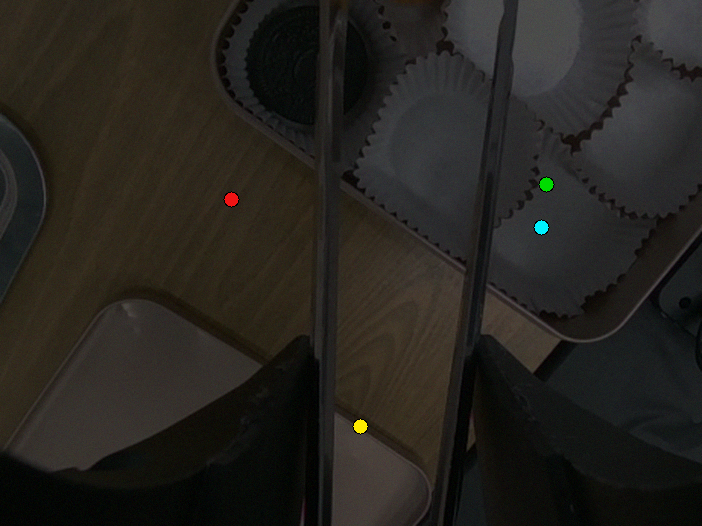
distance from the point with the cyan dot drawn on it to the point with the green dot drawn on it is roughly 0.8in
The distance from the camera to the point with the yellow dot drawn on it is 11.6in.
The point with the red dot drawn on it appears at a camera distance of 10.7in.
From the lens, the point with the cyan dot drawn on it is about 10.4in away.
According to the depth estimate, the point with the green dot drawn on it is 10.2in from the camera.
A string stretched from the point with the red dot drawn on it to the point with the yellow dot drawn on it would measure 5.0in.
